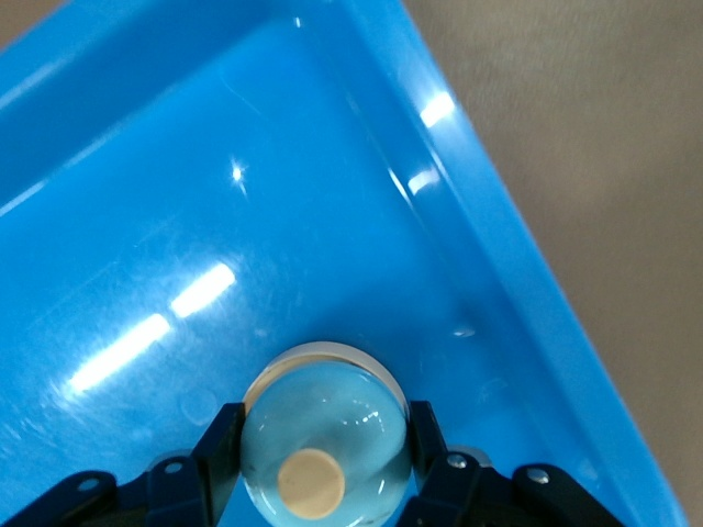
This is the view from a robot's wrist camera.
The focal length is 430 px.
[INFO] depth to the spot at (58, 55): 128 millimeters
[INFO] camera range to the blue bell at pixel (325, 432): 126 millimeters
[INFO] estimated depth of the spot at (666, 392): 159 millimeters
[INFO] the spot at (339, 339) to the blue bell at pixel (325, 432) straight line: 42 millimeters
